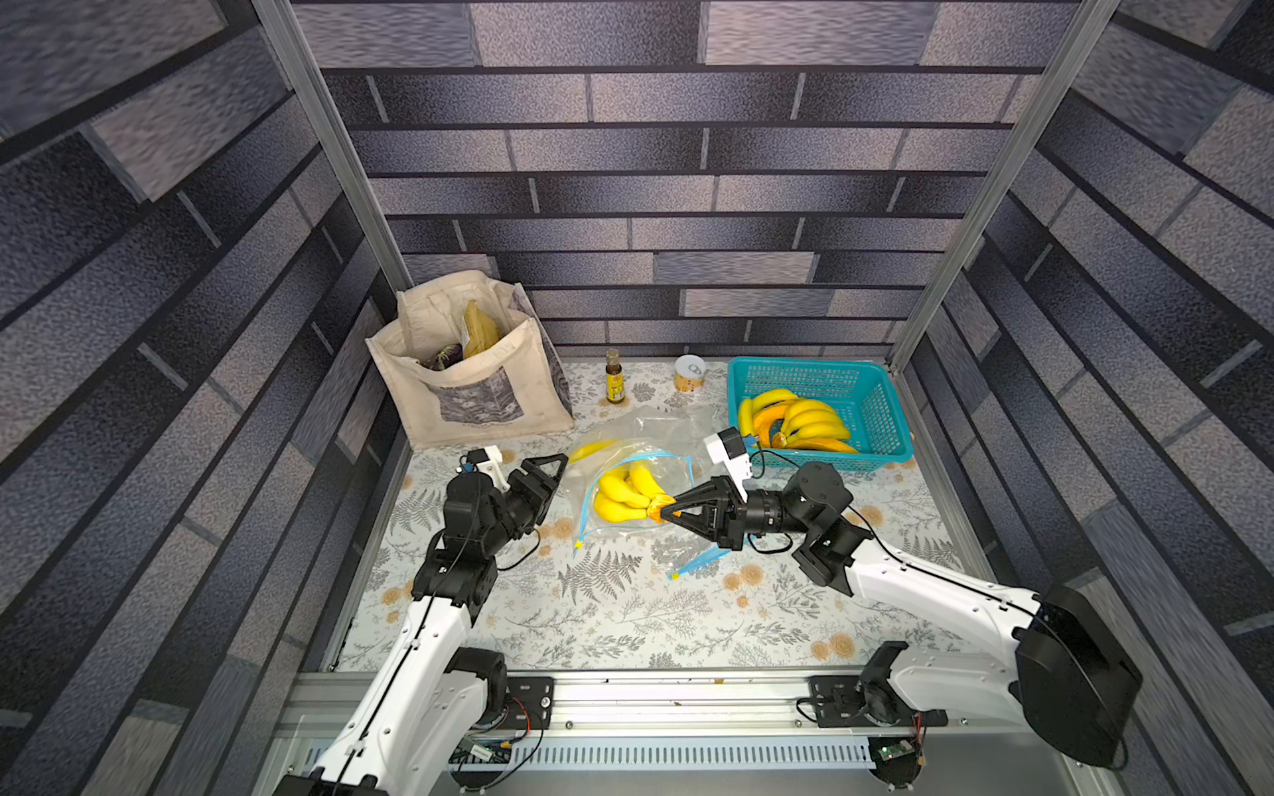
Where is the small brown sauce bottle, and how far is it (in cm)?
(615, 371), 107.5 cm
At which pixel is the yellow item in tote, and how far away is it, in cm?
(484, 330), 96.9 cm
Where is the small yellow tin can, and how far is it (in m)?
(689, 369), 1.137 m
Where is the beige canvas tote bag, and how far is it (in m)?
(466, 358), 0.851 m
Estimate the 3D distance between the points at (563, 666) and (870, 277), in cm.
101.3
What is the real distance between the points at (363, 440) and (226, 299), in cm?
38.3
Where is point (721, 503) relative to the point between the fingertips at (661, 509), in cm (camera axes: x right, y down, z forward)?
7.6, -1.3, -2.6
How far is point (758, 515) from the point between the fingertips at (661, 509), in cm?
12.6
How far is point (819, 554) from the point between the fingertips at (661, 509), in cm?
20.6
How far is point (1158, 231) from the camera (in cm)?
62.5
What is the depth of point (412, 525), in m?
0.950
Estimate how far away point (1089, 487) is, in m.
0.728
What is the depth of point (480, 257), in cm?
104.2
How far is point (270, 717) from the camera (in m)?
0.719
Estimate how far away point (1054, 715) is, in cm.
42.7
